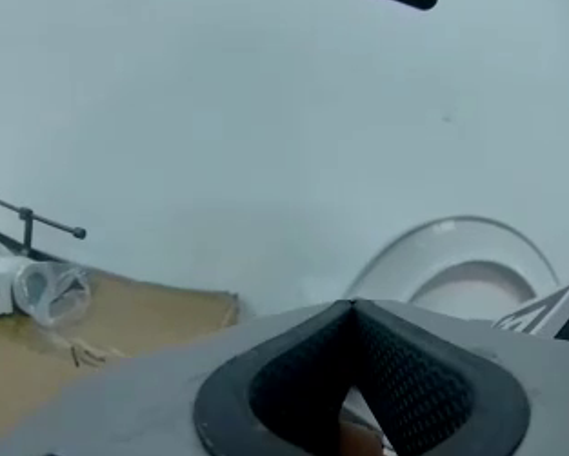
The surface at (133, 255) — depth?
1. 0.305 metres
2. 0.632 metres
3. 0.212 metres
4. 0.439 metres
4

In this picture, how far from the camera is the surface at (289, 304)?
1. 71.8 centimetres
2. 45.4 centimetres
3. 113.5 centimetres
2

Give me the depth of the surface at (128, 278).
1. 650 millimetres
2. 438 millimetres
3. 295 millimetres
2

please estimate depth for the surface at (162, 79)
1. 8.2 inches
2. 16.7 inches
2

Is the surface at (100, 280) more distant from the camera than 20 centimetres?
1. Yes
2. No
1

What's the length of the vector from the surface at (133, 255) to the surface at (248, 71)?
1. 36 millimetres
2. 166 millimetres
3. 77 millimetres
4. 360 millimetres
4

